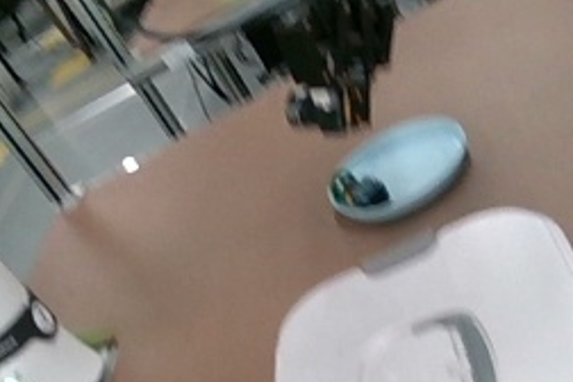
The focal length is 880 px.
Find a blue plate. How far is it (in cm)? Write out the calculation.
Location: (405, 167)
Opposite edges: (335, 207), (464, 134)
Apparent span = √((464 − 335)² + (207 − 134)²) = 148 px
True span ≈ 18.3 cm
Distance = focal length × true span ÷ apparent span = 880 × 18.3 ÷ 148 = 108.8 cm
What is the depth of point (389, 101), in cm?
130.2
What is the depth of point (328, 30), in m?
0.689
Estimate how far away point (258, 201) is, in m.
1.293
